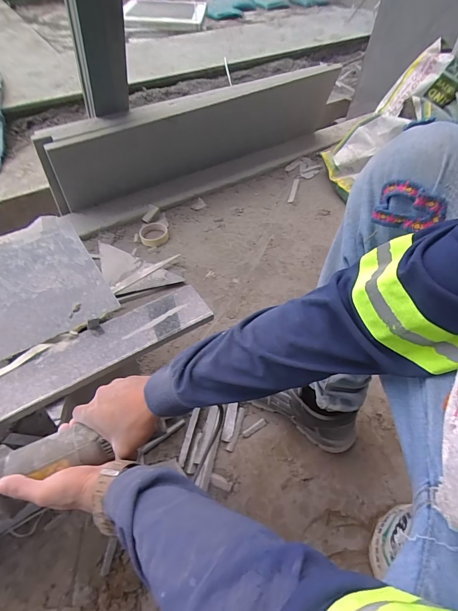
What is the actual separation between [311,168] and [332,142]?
0.20m

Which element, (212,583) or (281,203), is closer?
(212,583)

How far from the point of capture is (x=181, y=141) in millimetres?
982

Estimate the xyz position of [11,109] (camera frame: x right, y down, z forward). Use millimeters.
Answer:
(-860, -775, 1275)

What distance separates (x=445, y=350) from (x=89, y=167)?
927 mm

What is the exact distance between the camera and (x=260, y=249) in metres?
0.95

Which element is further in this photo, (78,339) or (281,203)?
(281,203)

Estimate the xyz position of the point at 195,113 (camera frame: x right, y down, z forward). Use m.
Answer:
(-0.095, -0.550, 0.924)

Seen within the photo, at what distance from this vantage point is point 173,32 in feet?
6.19

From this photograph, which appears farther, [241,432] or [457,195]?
[241,432]

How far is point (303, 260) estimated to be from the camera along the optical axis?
925mm

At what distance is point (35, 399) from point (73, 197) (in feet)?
2.29

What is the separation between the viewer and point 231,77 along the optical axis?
5.427 feet

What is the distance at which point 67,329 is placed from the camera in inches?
19.90

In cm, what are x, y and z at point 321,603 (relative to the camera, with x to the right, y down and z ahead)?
(5.3, 17.1, 18.9)

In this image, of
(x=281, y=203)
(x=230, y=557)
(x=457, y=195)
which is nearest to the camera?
(x=230, y=557)

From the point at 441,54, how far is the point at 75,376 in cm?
128.2

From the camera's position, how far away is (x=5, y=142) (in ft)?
4.14

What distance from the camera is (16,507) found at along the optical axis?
1.202 ft

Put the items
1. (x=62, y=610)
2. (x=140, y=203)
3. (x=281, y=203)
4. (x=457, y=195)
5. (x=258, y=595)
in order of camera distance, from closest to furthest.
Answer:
(x=258, y=595) < (x=457, y=195) < (x=62, y=610) < (x=140, y=203) < (x=281, y=203)

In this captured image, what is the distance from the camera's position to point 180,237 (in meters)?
0.97

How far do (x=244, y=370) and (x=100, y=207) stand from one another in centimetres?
86.5

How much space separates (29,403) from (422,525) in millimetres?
454
